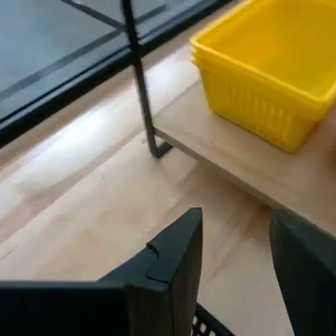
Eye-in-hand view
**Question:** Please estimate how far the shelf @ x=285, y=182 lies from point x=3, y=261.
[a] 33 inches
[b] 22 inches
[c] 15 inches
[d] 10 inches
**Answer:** [d]

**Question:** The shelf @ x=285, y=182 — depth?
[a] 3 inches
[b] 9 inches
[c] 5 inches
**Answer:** [b]

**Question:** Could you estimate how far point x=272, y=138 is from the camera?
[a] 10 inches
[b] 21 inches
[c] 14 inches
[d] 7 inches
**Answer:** [a]

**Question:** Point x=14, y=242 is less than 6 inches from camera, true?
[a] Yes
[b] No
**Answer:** [b]

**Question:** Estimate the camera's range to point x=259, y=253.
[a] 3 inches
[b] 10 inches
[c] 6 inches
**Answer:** [b]

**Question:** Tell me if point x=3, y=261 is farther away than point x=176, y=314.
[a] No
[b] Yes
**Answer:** [b]

